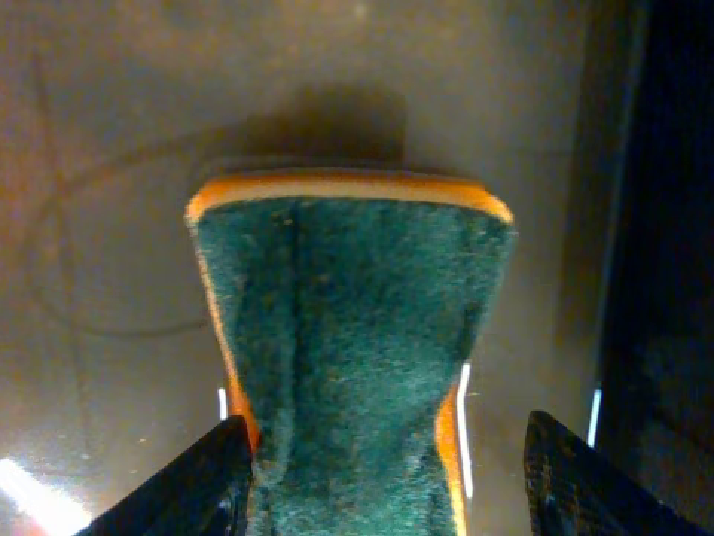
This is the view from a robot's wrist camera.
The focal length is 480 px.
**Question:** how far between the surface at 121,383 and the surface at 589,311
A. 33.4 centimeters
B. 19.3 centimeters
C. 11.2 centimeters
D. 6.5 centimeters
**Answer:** C.

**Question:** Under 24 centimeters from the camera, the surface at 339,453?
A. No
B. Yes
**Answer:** B.

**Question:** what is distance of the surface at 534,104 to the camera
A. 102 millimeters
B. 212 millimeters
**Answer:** A.

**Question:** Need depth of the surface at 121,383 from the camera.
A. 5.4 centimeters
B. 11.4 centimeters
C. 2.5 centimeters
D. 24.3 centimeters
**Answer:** B.

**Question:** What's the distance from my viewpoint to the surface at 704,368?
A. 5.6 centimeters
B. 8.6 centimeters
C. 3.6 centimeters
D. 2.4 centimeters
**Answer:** B.

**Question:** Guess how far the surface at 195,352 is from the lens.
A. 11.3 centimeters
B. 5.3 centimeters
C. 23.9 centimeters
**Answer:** A.

